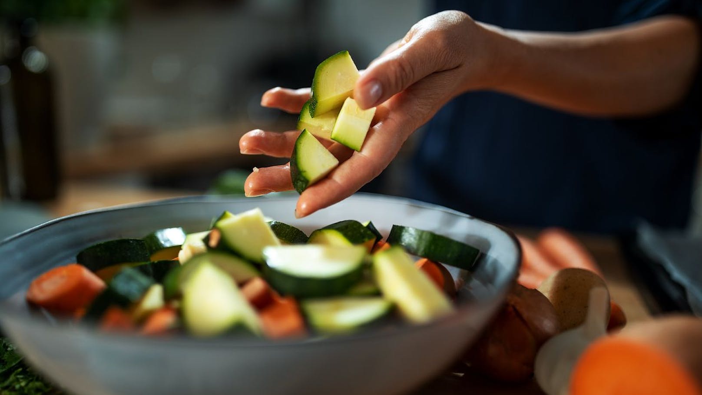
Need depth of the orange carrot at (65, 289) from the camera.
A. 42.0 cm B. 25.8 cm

A.

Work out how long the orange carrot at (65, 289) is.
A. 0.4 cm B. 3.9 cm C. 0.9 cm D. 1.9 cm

B.

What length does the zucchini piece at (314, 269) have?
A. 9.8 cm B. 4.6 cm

B.

